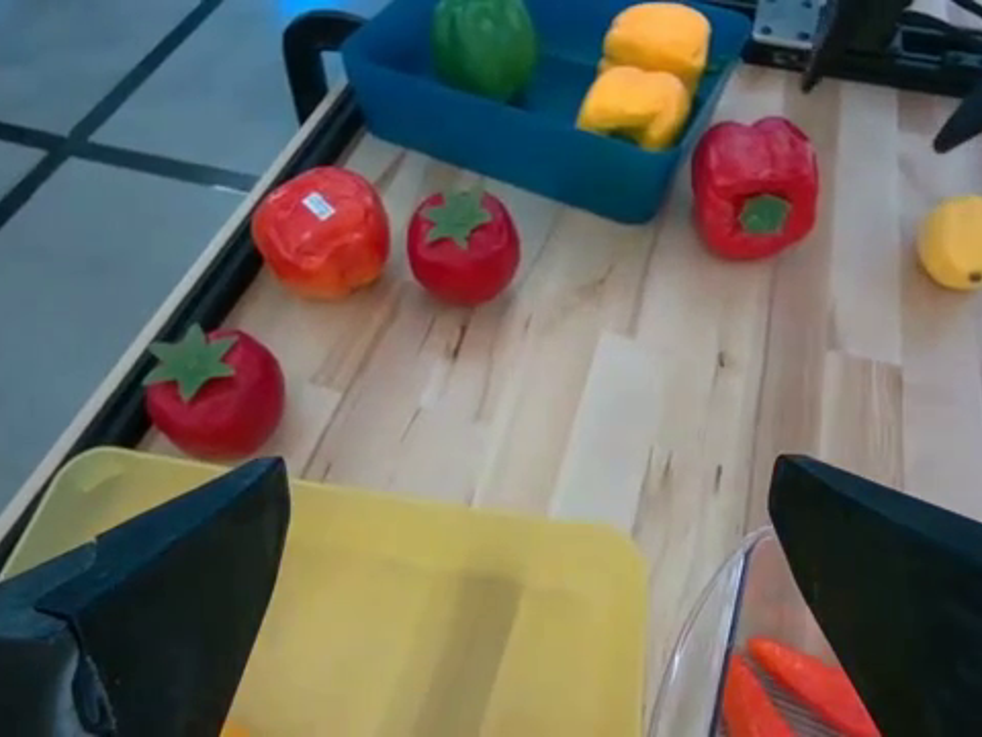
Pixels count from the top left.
Question: Which way, and how far, should the hand shift sideways to be centered on the yellow bin at (422, 594)?
Options: left: 33 mm | right: 33 mm
Answer: left: 33 mm

Question: How far should the fingers shift up or down, in the wrist frame, to be in line with the yellow bin at (422, 594)?
Options: down: 154 mm | up: 154 mm
Answer: down: 154 mm

Question: If we only count the gripper's forward direction, how far is the yellow bin at (422, 594) from the fingertips?
Options: 116 mm | 169 mm
Answer: 169 mm

